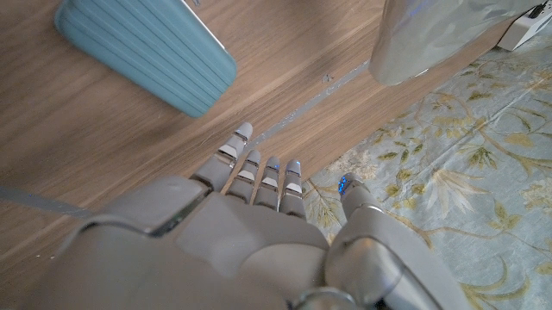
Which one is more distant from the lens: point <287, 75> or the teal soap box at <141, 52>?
point <287, 75>
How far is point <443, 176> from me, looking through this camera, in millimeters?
450
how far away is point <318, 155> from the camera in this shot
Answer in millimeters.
510
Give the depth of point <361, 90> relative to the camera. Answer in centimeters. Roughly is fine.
42
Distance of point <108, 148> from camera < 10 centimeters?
no
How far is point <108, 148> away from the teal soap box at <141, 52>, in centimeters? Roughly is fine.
14
